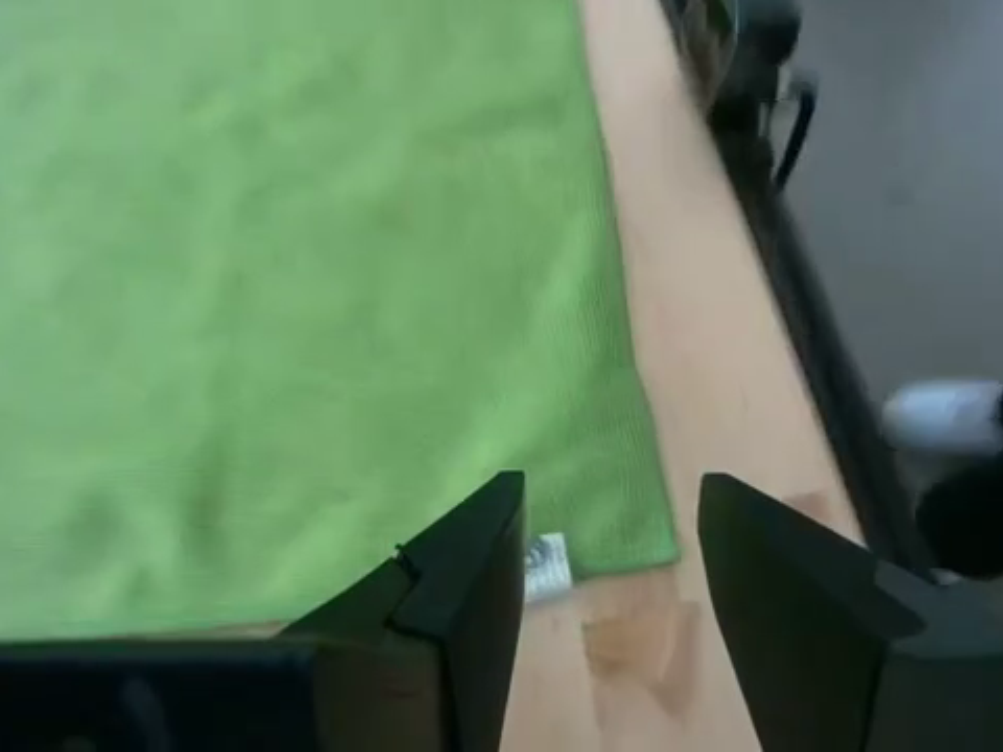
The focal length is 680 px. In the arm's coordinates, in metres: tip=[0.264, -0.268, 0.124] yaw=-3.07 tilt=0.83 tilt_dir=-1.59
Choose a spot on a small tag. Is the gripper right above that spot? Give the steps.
Small tag: at (546, 565)
Spot straight below the gripper: (553, 612)
Error right in the picture ≈ -0.002 m
Error up in the picture ≈ 0.014 m
Picture right, in the arm's axes = (cos(yaw), sin(yaw)) = (cos(-3.07), sin(-3.07)) = (-0.997, -0.072)
Picture up, in the arm's axes = (-sin(yaw), cos(yaw)) = (0.072, -0.997)
Move = error right × picture right + error up × picture up = -0.002 × (-0.997, -0.072) + 0.014 × (0.072, -0.997) = (0.003, -0.014) m
New position = tip + move = (0.264, -0.268) + (0.003, -0.014) = (0.267, -0.282) m
Distance to move = √(0.003² + (-0.014)²) = 0.014 m
Lined up (within 0.02 m)? 0.014 < 0.02, so yes
